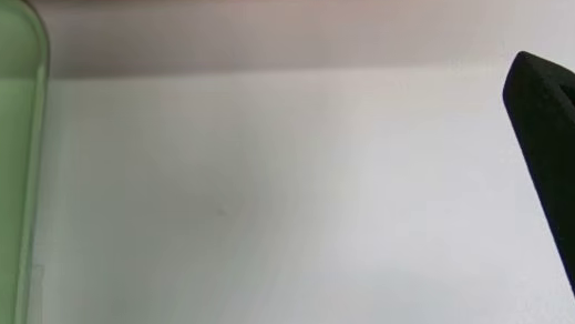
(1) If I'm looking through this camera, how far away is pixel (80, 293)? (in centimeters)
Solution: ~29.9 centimeters
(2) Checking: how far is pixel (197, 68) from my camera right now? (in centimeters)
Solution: ~32.5 centimeters
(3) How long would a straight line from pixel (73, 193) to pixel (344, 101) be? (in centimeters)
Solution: ~12.5 centimeters
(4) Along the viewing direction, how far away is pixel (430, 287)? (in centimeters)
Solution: ~30.2 centimeters
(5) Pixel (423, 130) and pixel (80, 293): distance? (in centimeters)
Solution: ~16.1 centimeters
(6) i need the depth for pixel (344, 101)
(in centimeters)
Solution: ~32.2 centimeters
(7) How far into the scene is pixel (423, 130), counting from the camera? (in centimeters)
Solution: ~31.9 centimeters
